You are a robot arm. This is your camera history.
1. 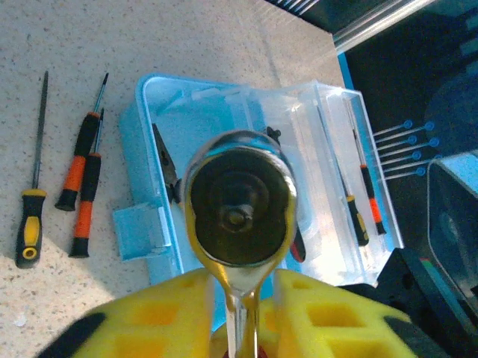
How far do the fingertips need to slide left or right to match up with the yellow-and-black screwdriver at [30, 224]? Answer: 6.5 inches to the left.
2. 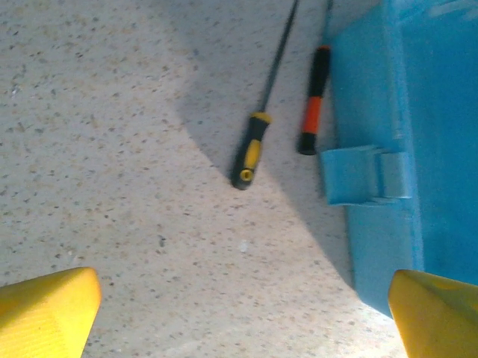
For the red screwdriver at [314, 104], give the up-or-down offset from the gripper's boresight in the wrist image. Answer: 0.7 inches up.
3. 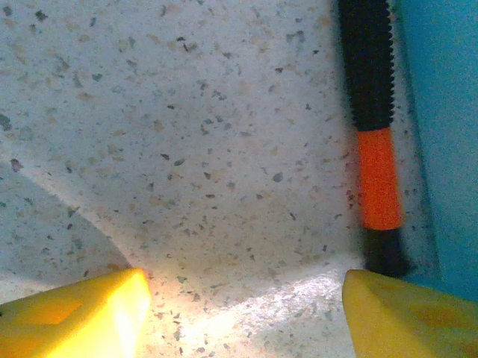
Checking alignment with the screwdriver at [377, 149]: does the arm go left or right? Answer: Right.
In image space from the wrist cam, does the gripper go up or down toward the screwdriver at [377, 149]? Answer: Up.
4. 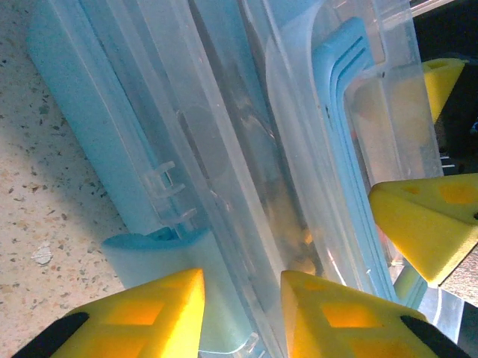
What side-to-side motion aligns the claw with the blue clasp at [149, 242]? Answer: 1.3 inches to the left.
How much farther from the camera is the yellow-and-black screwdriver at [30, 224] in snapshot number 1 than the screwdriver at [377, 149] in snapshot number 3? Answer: 5.0 inches.
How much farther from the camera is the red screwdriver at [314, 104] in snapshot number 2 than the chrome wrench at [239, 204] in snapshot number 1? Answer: 6.9 inches.
